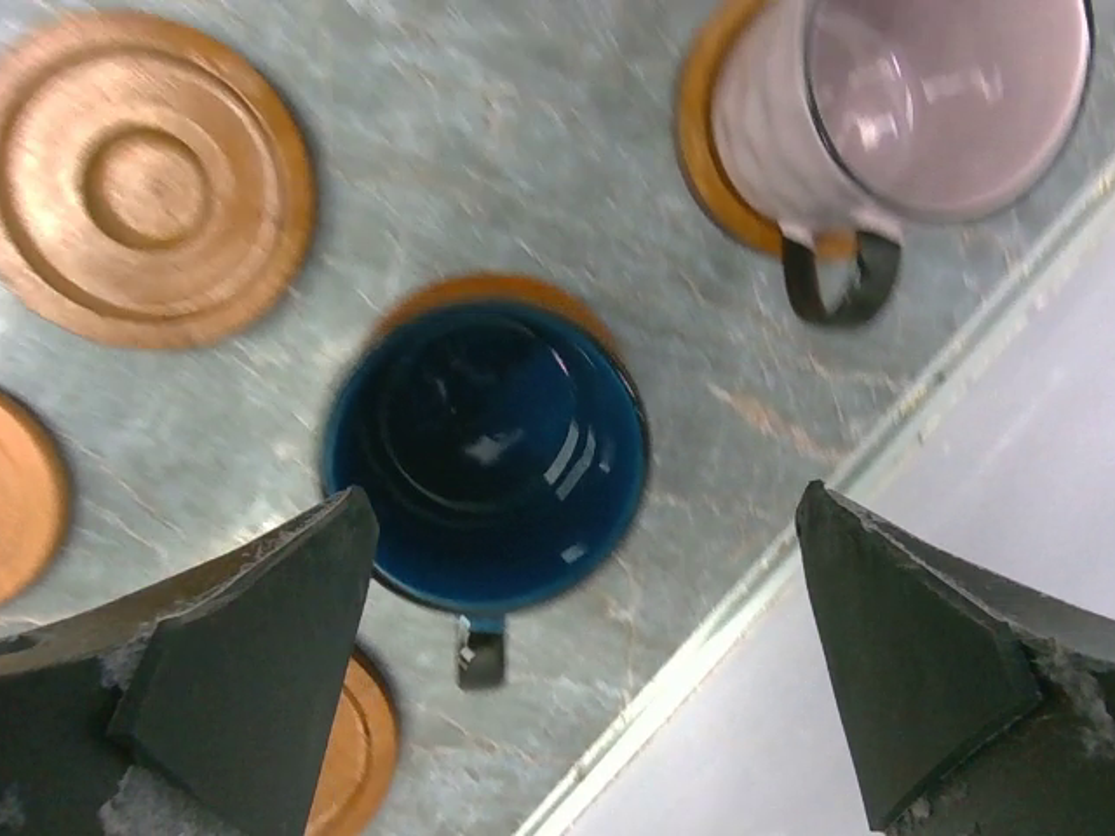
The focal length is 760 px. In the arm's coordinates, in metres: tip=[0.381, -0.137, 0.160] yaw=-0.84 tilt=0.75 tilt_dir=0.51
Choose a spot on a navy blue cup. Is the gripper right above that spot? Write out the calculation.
Navy blue cup: pixel (486, 436)
Spot straight below the gripper: (513, 406)
Error right in the image: about -0.010 m
Error up in the image: about -0.011 m
Image right, in the arm's axes = (cos(yaw), sin(yaw)) = (cos(-0.84), sin(-0.84)) = (0.667, -0.745)
Image up, in the arm's axes = (-sin(yaw), cos(yaw)) = (0.745, 0.667)
Move = error right * image right + error up * image up = -0.010 * (0.667, -0.745) + (-0.011) * (0.745, 0.667) = (-0.015, 0.000) m
New position = tip + move = (0.381, -0.137) + (-0.015, 0.000) = (0.366, -0.137) m
Distance to move = sqrt((-0.015)^2 + 0.000^2) = 0.015 m
Lined up (within 0.02 m)? 0.015 < 0.02, so yes
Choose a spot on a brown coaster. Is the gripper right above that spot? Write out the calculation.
Brown coaster: pixel (138, 182)
Spot straight below the gripper: (513, 406)
Error right in the image: about -0.125 m
Error up in the image: about 0.080 m
Image right, in the arm's axes = (cos(yaw), sin(yaw)) = (cos(-0.84), sin(-0.84)) = (0.667, -0.745)
Image up, in the arm's axes = (-sin(yaw), cos(yaw)) = (0.745, 0.667)
Move = error right * image right + error up * image up = -0.125 * (0.667, -0.745) + 0.080 * (0.745, 0.667) = (-0.024, 0.146) m
New position = tip + move = (0.381, -0.137) + (-0.024, 0.146) = (0.357, 0.009) m
Distance to move = sqrt((-0.024)^2 + 0.146^2) = 0.148 m
Lined up (within 0.02 m)? 0.148 >= 0.02, so no
